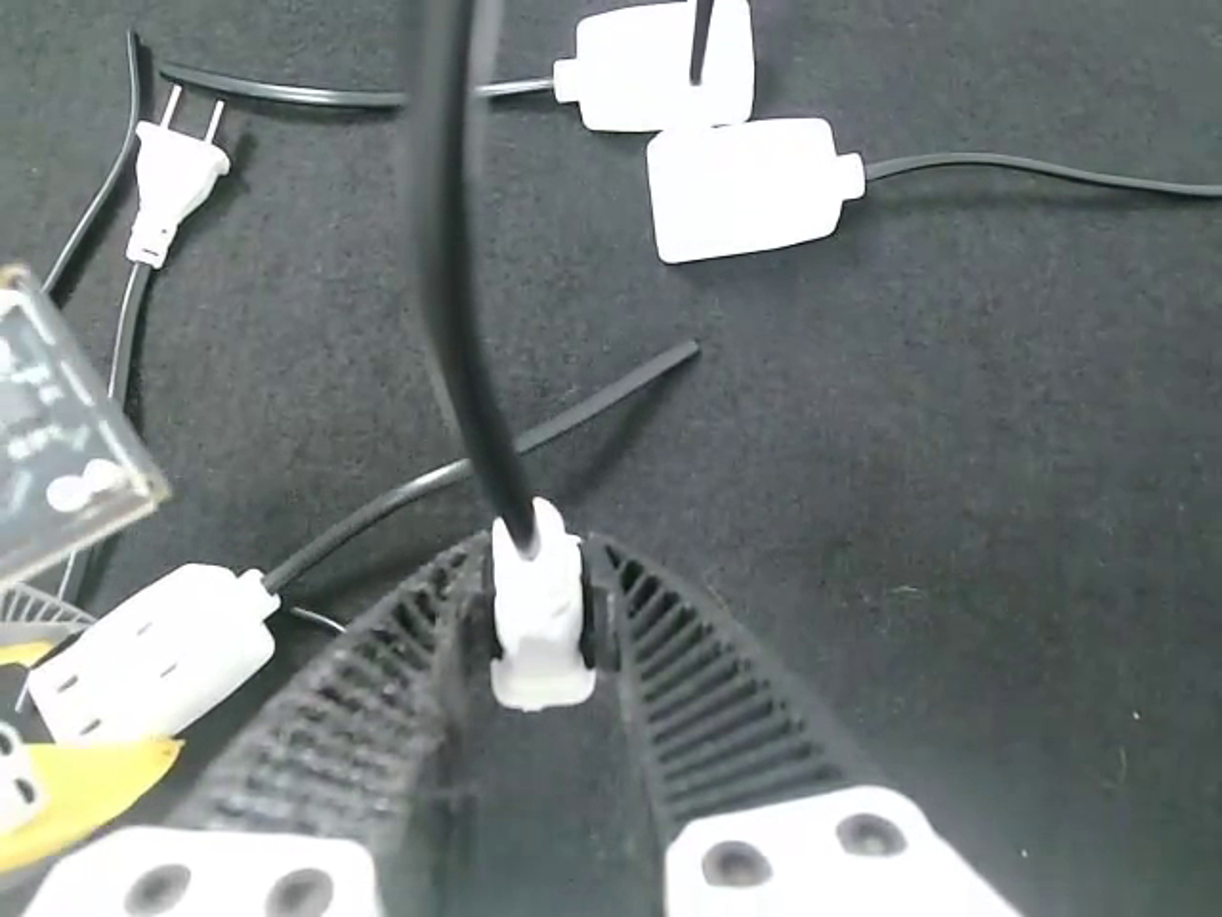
(1) Which lies at the greater depth: the held outlet socket located at [153, 652] or the small white two-prong plug located at [533, 616]?
Solution: the held outlet socket
(2) Width of the held outlet socket located at [153, 652] greater than 0.07 m? (Y/N)
Solution: N
